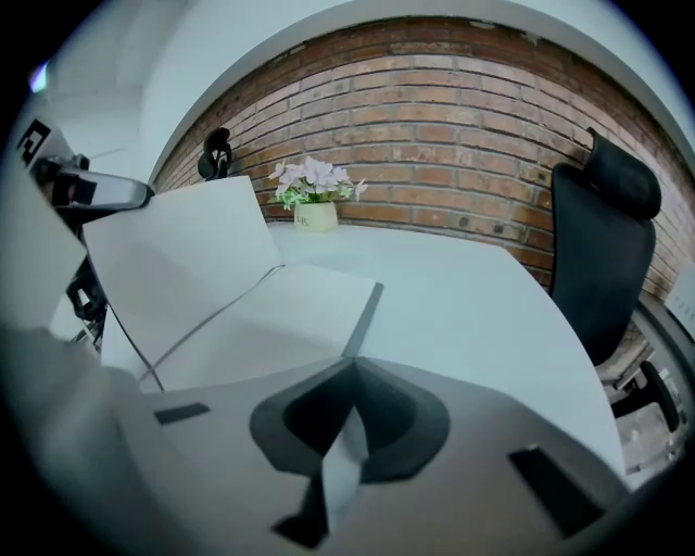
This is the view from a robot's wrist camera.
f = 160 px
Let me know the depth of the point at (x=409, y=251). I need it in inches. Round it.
12
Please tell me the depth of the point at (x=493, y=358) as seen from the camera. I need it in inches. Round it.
4
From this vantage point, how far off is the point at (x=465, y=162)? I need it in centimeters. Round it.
34
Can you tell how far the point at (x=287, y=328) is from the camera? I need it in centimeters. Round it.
14
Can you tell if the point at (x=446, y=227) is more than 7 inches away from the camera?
yes
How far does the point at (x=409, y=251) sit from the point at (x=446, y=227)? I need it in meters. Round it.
0.23
